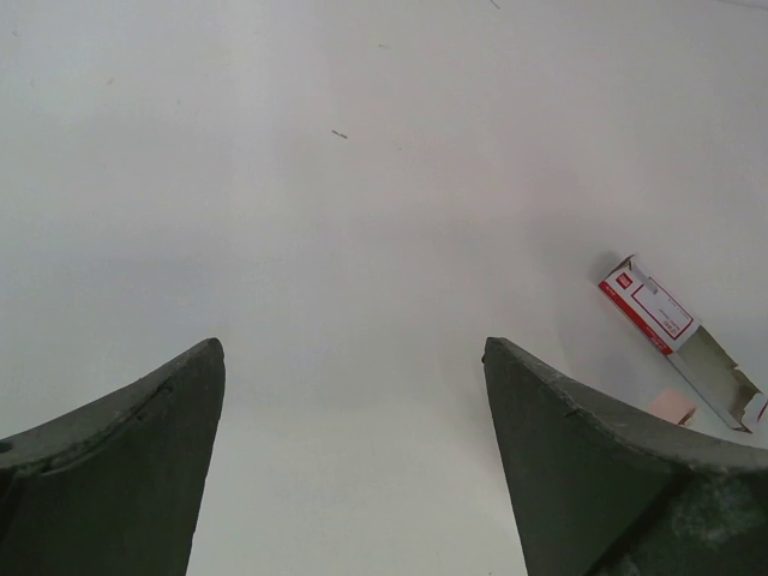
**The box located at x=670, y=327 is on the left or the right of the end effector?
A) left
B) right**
B

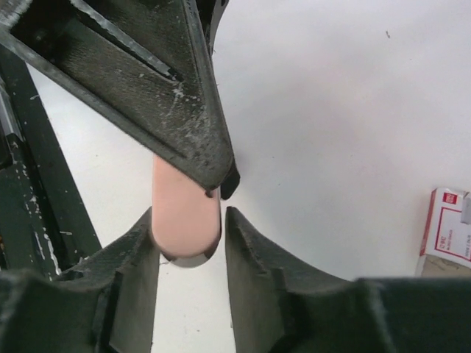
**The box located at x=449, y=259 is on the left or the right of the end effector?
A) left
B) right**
B

